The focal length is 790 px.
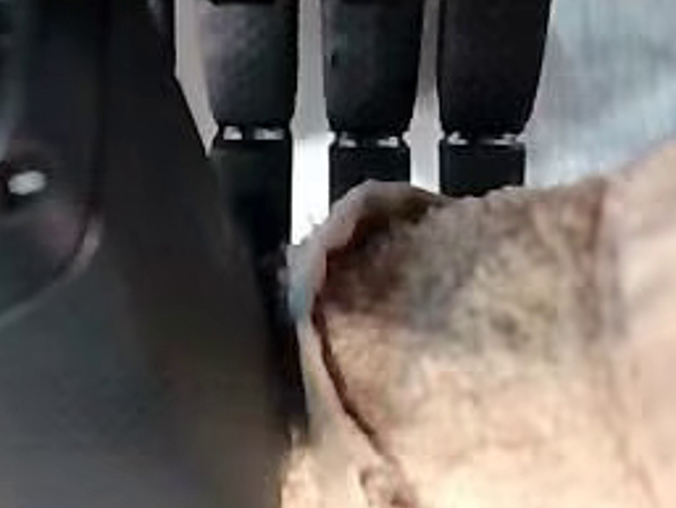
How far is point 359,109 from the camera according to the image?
0.131 meters

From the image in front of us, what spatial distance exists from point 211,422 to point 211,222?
22 mm

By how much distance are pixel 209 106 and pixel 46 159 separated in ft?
0.225

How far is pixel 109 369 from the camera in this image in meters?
0.074

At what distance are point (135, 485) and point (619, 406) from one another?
2.33 inches

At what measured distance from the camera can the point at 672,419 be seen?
0.332 feet

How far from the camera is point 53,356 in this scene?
70 mm

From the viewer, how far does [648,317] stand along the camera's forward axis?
0.103 meters

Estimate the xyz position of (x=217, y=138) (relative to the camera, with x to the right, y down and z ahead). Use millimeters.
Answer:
(-20, -19, 127)

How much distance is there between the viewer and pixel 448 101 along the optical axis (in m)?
0.125

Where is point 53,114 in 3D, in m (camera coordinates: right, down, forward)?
(-0.022, -0.011, 0.058)

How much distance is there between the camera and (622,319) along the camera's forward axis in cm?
10.3

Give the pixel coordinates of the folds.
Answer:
[645, 451]

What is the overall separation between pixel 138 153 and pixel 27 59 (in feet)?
0.046

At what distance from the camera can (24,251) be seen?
6.1cm
